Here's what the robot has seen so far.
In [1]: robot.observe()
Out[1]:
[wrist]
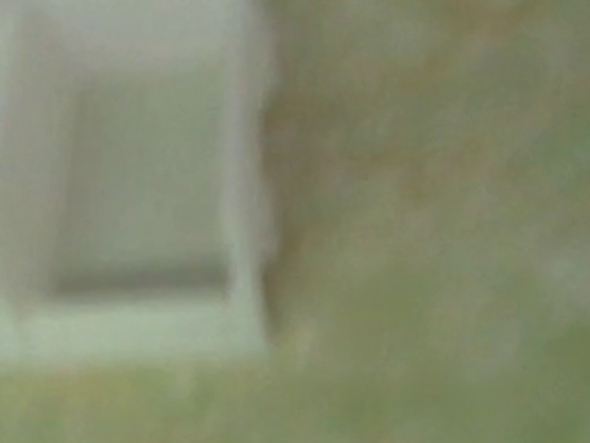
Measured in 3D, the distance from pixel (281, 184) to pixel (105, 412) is 13.4 cm.
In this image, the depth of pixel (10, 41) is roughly 39.6 cm.
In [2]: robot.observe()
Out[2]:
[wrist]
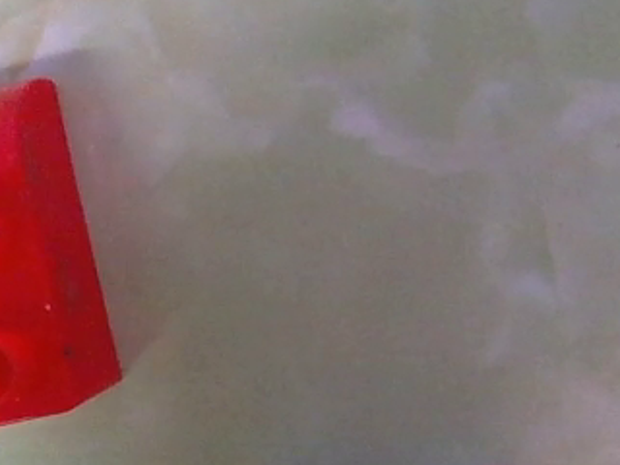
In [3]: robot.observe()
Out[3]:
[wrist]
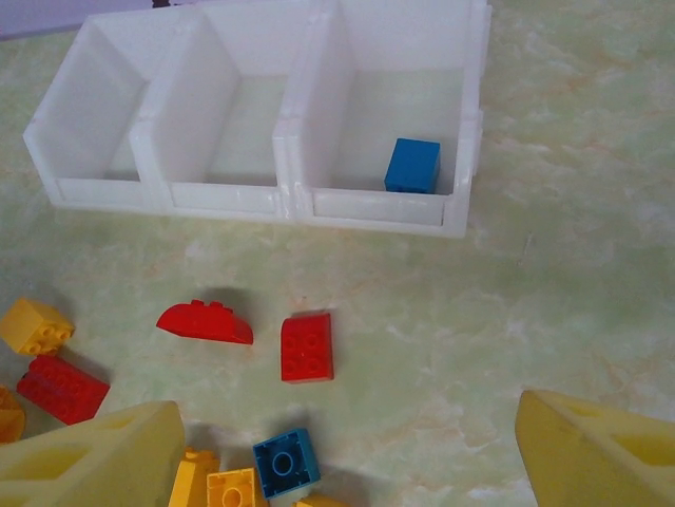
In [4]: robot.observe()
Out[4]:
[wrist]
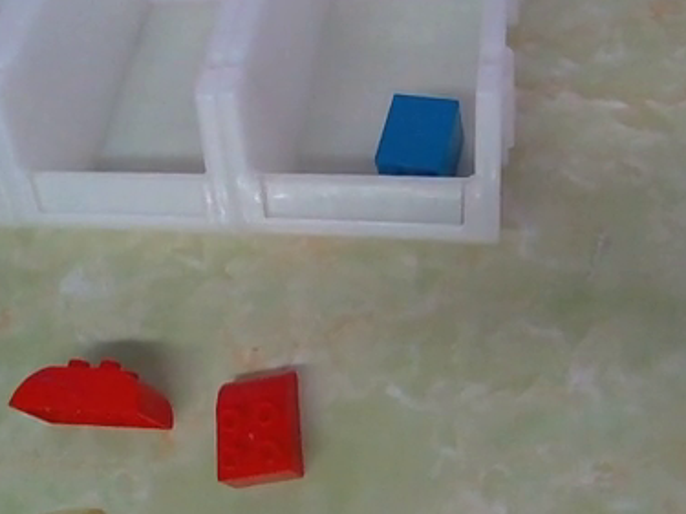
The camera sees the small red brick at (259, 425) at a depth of 30.2 cm.
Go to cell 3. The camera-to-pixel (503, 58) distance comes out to 35.2 cm.
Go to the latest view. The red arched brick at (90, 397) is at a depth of 31.6 cm.
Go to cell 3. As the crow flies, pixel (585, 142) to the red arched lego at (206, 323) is 30.9 cm.
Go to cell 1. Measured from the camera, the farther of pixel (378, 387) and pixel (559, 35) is pixel (559, 35).
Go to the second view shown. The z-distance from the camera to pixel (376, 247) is 11.2 cm.
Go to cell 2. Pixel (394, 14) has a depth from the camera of 11.2 cm.
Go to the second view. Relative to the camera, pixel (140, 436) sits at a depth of 11.6 cm.
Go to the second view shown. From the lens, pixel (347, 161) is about 11.3 cm away.
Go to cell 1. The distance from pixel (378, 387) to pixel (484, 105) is 14.3 cm.
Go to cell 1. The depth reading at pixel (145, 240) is 42.1 cm.
